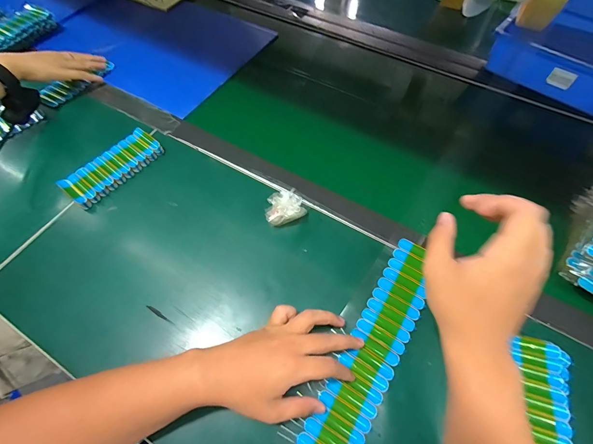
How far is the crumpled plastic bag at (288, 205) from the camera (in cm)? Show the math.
Opposite edges: (264, 214), (302, 199)
Physical size ≈ 6.2 cm
Apparent size = √((302 - 264)² + (214 - 199)²) = 41 px
Focal length ≈ 300 px
Depth = focal length · physical size / apparent size = 300 · 6.2 / 41 = 45.4 cm
